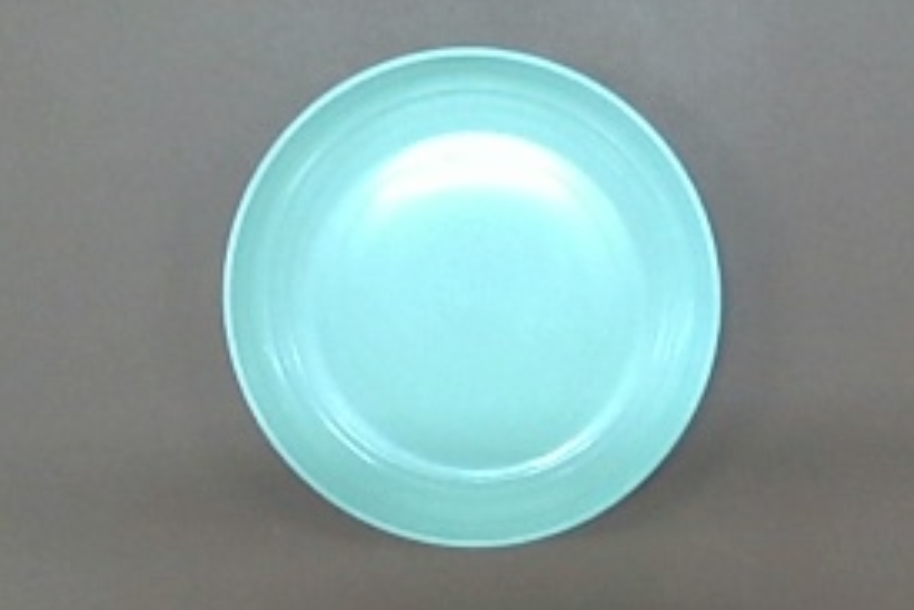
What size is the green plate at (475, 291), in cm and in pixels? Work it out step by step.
Physical span ≈ 19.7 cm
Edge pixels: (472, 48), (472, 545)
Span in pixels = 545 - 48 = 497 px
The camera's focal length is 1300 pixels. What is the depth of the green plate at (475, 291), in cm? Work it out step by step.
Distance = focal length · physical span / span in pixels = 1300 · 19.7 / 497 = 51.5 cm
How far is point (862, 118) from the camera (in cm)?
52.5
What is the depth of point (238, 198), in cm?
53.1
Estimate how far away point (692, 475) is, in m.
0.554
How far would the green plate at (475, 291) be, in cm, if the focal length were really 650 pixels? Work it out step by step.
Distance = focal length · physical span / span in pixels = 650 · 19.7 / 497 = 25.8 cm
